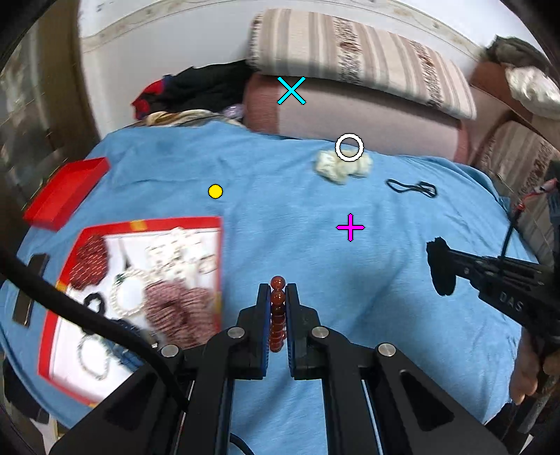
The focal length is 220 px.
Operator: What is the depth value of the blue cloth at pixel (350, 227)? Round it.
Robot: Roughly 33 centimeters from the viewpoint.
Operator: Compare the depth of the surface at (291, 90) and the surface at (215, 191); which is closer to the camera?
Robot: The surface at (215, 191).
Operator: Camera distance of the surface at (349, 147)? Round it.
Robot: 54 centimeters.
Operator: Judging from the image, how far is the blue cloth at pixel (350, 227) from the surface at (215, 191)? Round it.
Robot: 24 centimeters
